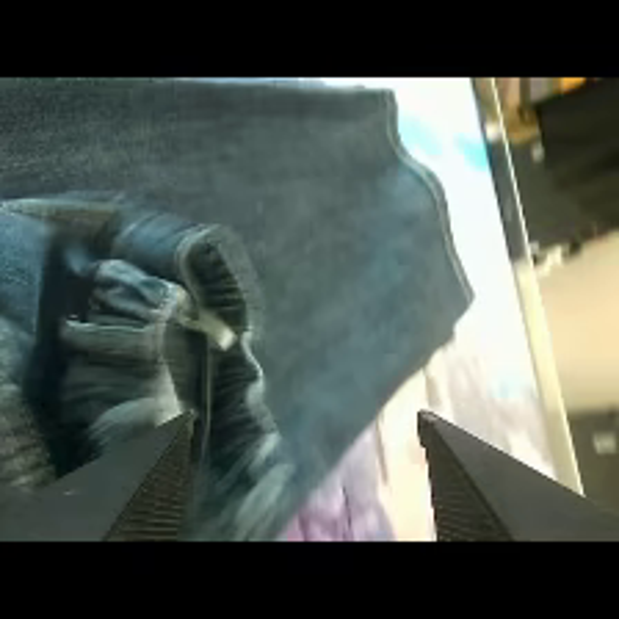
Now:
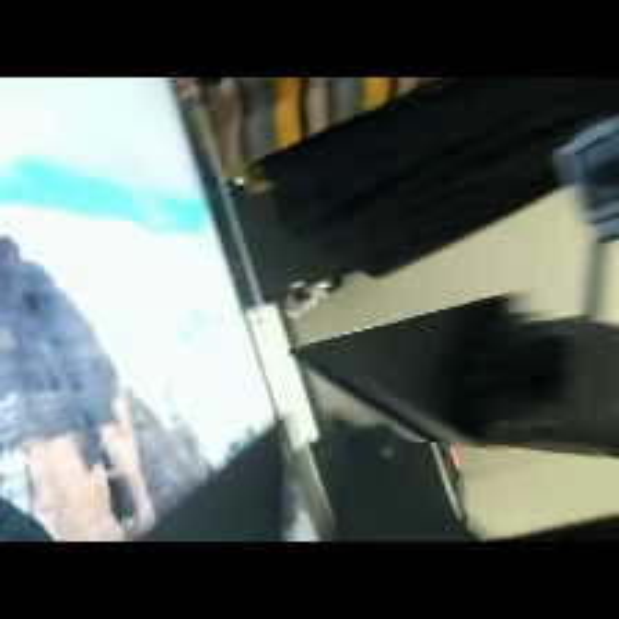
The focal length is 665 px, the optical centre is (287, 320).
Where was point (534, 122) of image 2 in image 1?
out of view
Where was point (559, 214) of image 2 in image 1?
out of view
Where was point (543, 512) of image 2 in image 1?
out of view
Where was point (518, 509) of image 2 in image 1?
out of view
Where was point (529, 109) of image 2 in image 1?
out of view
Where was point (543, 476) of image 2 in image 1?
out of view
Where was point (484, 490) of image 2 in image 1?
out of view
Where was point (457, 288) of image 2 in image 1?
out of view
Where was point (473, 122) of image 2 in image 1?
out of view
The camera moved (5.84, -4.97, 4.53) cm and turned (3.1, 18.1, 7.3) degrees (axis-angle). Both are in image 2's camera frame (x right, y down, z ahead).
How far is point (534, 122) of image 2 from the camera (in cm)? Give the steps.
Same point in image 1: out of view, so can't triangulate
Depth by eye ~ 106.6 cm
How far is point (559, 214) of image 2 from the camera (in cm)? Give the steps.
Same point in image 1: out of view, so can't triangulate
Depth by eye ~ 171.0 cm
